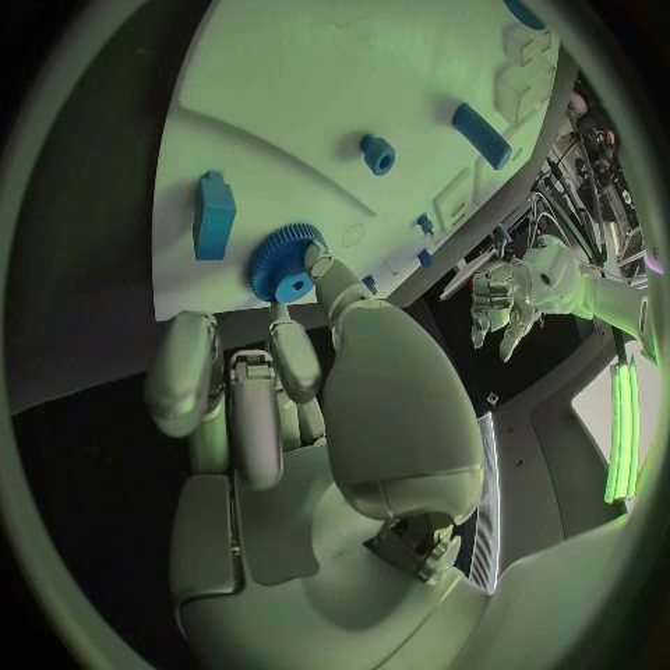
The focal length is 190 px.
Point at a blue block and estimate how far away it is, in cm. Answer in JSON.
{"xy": [212, 212], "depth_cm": 5.1}
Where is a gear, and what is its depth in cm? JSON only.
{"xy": [286, 260], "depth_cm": 11.2}
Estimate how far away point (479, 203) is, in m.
0.21
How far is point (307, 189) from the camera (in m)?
0.09
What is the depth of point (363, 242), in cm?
17.1
